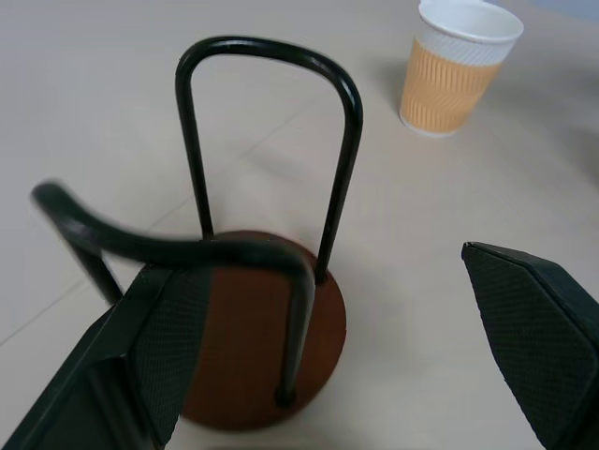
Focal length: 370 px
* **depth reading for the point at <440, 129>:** 31 cm
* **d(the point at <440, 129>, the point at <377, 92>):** 8 cm
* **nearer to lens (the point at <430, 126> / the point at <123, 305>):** the point at <123, 305>
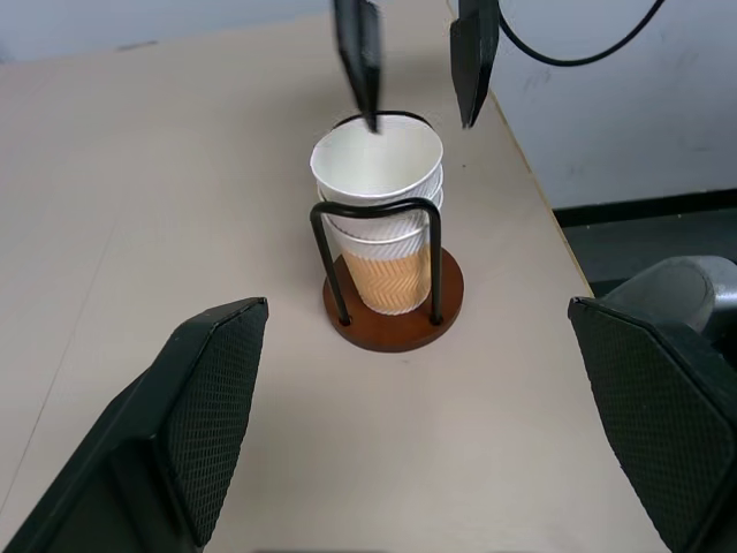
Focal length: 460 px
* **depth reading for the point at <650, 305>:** 45 cm
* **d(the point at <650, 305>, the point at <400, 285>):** 31 cm
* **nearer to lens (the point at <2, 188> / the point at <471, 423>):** the point at <471, 423>
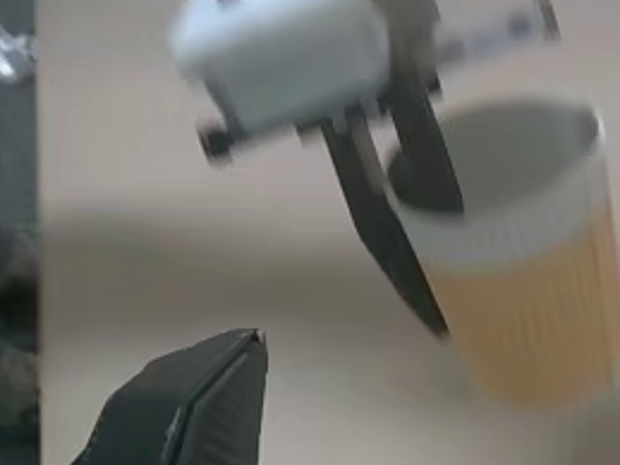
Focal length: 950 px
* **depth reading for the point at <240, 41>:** 22 cm
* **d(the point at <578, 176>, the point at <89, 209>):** 26 cm
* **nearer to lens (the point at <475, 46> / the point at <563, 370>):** the point at <475, 46>
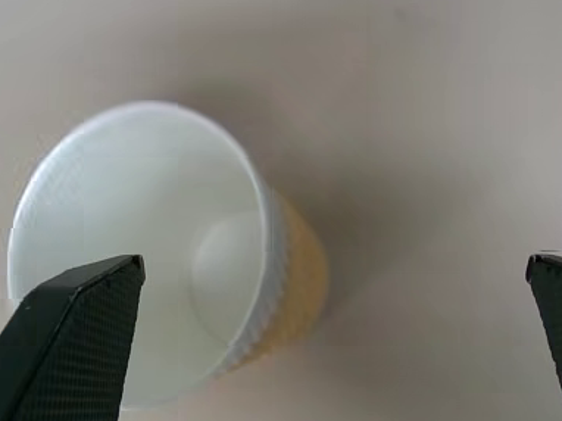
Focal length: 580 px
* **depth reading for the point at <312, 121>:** 22 cm
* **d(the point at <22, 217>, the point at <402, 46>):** 14 cm
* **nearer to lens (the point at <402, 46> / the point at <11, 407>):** the point at <11, 407>
